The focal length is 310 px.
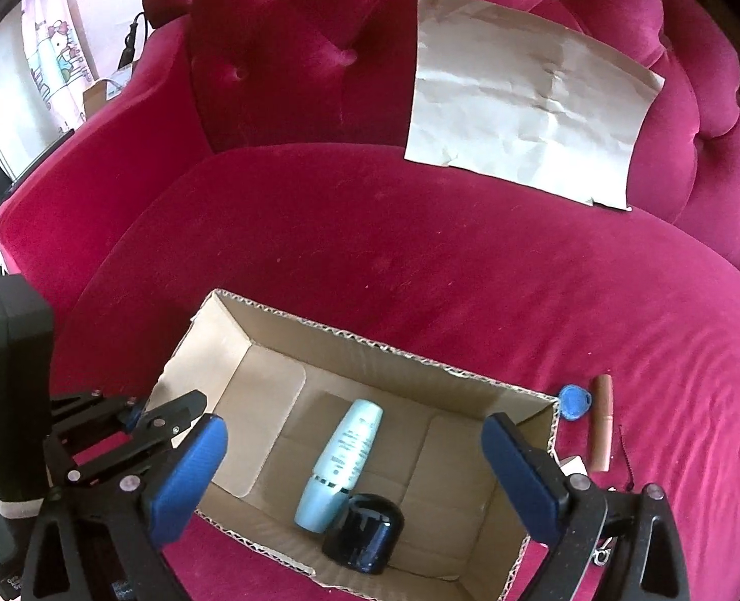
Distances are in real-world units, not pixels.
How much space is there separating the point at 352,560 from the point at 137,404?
14.3cm

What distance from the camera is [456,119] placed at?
0.33 metres

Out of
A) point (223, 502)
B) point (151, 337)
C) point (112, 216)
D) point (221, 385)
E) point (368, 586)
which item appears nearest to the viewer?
point (368, 586)

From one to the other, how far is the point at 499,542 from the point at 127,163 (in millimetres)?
592

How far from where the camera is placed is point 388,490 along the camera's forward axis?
0.16 meters

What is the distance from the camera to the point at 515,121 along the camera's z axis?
30.5cm

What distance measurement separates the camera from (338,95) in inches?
15.29

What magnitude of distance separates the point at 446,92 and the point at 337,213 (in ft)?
0.71

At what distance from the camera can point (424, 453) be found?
173mm

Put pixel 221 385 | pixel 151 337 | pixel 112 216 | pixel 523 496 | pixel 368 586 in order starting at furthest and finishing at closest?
1. pixel 112 216
2. pixel 151 337
3. pixel 221 385
4. pixel 368 586
5. pixel 523 496

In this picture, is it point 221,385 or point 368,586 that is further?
point 221,385

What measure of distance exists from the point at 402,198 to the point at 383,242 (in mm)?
69

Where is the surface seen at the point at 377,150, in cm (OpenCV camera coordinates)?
(1.1, -20.3, 38.6)

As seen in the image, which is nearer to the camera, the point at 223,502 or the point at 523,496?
the point at 523,496

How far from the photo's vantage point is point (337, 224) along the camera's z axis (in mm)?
301

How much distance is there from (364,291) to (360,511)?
164 mm

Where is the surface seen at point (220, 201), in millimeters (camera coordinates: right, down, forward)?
(-192, -133, 357)

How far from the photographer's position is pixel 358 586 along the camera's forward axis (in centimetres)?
9.8

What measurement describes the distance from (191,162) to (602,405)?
640 millimetres

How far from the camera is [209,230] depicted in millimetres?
322

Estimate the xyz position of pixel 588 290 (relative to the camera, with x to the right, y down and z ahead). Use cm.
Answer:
(19.9, -1.4, 23.3)

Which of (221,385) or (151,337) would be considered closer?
(221,385)

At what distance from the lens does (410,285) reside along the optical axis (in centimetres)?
25.1
